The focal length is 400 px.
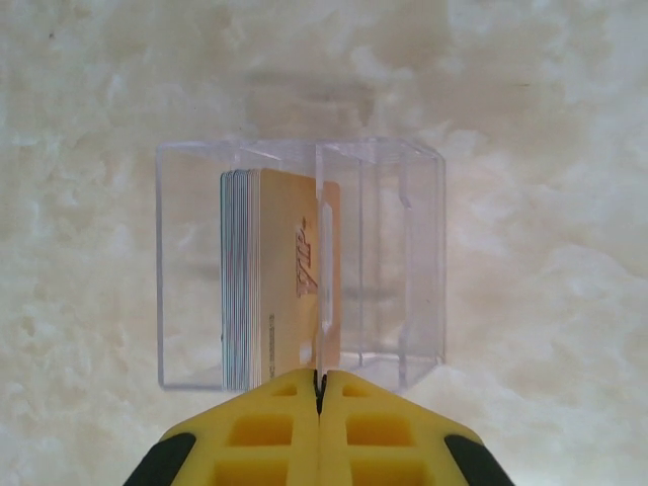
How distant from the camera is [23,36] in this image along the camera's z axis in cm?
26.0

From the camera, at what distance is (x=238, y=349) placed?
0.150m

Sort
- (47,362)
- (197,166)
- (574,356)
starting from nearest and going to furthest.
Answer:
(574,356) → (197,166) → (47,362)

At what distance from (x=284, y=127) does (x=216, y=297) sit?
0.102m

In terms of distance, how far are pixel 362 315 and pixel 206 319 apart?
0.091m

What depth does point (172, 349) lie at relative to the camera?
236 millimetres

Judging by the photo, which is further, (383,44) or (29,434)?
(29,434)

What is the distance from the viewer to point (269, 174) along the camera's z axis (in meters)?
0.150

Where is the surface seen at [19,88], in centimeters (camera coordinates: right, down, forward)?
(-19.8, -10.5, 26.2)

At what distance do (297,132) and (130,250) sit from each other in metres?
0.125

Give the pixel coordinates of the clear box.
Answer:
(405, 254)

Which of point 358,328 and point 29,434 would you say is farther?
point 29,434

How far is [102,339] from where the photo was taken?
248 millimetres

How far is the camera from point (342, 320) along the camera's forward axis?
210 millimetres

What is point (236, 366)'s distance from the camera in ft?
0.494

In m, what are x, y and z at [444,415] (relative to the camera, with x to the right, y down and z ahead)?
(0.064, 0.084, 0.198)

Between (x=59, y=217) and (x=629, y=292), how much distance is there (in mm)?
319

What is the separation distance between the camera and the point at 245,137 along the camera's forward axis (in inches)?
8.74
